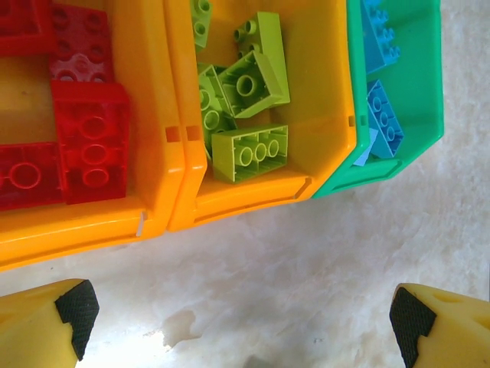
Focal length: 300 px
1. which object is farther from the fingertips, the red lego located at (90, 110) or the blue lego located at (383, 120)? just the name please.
the blue lego
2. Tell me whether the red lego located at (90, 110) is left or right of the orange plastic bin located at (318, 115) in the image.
left
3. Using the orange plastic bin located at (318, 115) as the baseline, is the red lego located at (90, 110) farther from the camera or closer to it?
closer
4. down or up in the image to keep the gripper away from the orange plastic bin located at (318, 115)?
down
